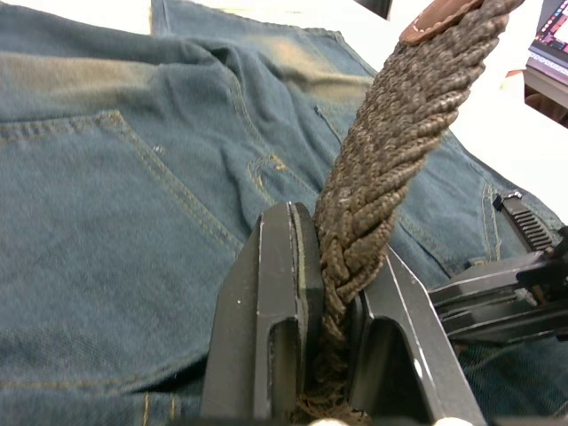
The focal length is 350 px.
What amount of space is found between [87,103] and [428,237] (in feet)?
0.827

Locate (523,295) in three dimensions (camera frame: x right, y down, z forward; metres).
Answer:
(0.112, 0.039, 0.161)

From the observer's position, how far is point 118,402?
0.410 ft

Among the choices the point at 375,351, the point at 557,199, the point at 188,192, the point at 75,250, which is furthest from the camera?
the point at 557,199

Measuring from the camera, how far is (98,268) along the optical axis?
0.162 m

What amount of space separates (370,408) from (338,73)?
1.405ft

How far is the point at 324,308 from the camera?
0.063 metres

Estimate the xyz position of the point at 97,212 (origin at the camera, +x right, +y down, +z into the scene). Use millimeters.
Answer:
(-97, 0, 182)

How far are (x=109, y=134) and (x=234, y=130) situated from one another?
0.090 meters

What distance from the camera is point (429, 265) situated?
0.235m

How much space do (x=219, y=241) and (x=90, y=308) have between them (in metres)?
0.070

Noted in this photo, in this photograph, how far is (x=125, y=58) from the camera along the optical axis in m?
0.285

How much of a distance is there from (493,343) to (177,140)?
0.219 meters

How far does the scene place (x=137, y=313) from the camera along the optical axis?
153mm

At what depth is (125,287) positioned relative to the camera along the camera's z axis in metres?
0.160

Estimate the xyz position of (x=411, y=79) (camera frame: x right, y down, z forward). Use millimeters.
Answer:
(27, -27, 72)

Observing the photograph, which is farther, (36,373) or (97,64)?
(97,64)

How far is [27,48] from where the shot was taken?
277 mm

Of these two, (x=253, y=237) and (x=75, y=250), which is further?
(x=75, y=250)

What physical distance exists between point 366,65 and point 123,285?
452 millimetres

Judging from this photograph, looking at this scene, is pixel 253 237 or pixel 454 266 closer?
pixel 253 237

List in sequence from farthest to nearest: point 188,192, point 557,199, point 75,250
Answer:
point 557,199, point 188,192, point 75,250

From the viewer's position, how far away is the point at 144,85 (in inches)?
9.90
